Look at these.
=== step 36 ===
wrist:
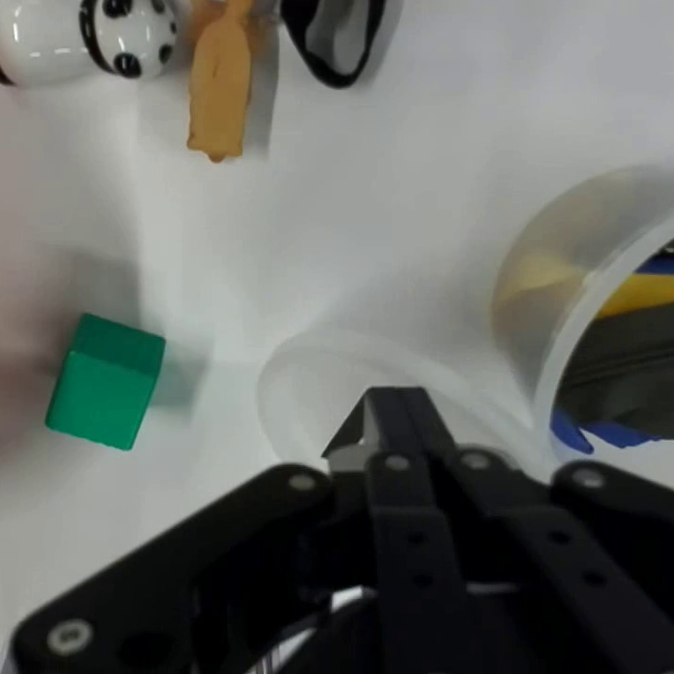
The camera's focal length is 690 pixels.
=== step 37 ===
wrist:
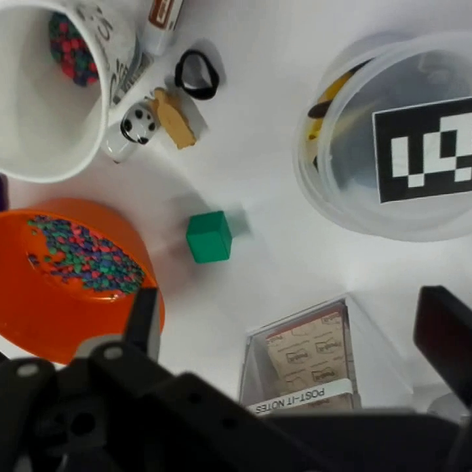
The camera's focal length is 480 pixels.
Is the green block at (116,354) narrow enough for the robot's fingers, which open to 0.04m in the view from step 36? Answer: Yes
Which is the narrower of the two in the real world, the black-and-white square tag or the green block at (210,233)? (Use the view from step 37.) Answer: The green block
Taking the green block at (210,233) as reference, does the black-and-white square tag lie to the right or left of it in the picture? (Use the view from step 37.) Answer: Right
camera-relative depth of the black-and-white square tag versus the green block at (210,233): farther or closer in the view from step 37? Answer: Closer
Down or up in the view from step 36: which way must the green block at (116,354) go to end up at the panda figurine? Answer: Up
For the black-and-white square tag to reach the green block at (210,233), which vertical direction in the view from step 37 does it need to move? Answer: Down
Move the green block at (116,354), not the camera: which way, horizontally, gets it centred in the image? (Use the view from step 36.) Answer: Right
